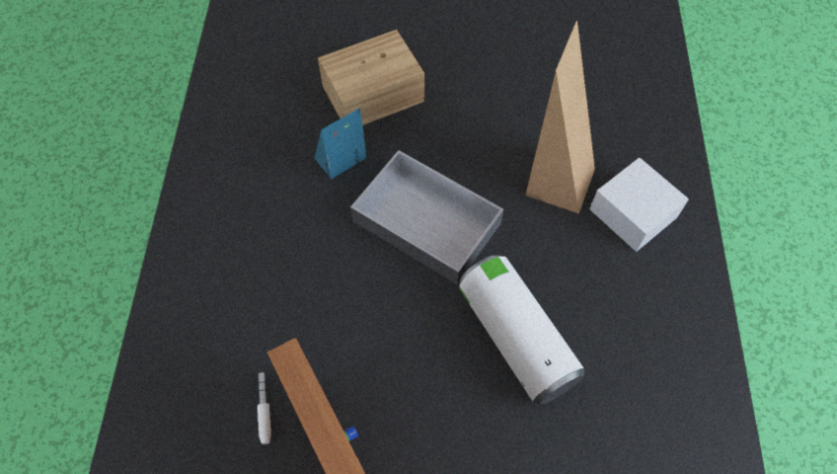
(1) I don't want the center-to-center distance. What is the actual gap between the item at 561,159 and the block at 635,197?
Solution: about 0.9 cm
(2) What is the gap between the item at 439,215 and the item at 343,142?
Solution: about 3.6 cm
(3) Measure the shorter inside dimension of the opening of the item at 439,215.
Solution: about 7.8 cm
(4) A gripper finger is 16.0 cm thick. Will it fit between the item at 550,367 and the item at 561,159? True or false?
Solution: false
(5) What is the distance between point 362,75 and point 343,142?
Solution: about 9.0 cm
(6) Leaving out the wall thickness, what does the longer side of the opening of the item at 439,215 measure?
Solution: about 12.3 cm
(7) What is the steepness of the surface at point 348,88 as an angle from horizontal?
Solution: about 0 degrees
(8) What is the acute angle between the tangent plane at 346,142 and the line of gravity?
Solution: about 0 degrees
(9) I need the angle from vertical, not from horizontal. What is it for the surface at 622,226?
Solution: about 0 degrees
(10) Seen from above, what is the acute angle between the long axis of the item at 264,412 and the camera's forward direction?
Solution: about 9 degrees
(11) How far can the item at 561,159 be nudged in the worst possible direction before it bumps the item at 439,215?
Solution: about 4.4 cm
